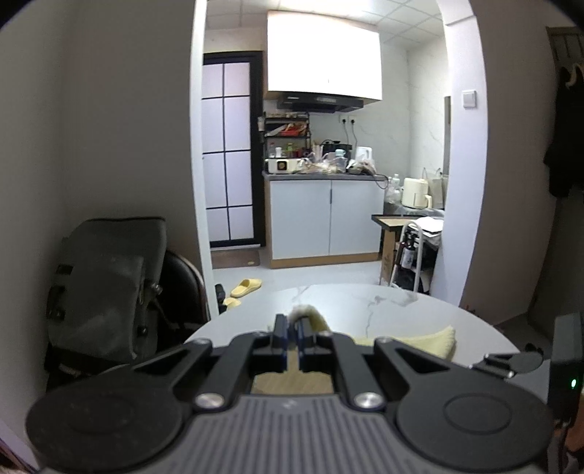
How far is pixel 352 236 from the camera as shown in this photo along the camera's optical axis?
2.26m

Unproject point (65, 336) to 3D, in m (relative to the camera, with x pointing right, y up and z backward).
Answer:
(-0.550, -0.194, -0.474)

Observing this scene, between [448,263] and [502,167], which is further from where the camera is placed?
[448,263]

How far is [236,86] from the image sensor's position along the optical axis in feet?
6.79

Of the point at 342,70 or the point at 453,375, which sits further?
the point at 342,70

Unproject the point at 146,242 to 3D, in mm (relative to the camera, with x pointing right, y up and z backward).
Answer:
(-375, 41, -643)

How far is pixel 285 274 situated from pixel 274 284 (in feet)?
0.61

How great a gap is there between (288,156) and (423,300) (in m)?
1.97

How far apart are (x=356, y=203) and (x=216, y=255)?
1.38 meters

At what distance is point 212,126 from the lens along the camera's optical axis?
7.157 ft

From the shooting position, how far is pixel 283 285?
2027mm

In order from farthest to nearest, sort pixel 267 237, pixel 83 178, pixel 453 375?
pixel 267 237 → pixel 83 178 → pixel 453 375

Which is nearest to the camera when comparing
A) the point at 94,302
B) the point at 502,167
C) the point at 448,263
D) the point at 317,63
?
the point at 94,302

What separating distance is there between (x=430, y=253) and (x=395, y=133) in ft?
5.51

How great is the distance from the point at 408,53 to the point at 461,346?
119.94 inches

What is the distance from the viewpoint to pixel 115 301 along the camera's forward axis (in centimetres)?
55.1

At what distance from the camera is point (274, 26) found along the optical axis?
155.4 cm

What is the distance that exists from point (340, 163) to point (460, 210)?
121.6 cm

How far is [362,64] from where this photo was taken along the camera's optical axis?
1.77 metres

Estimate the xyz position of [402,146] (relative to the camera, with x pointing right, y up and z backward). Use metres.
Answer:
(1.180, 1.157, -2.466)

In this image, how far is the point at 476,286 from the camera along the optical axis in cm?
112.5

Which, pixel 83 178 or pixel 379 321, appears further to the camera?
pixel 83 178

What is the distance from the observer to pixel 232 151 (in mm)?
2309
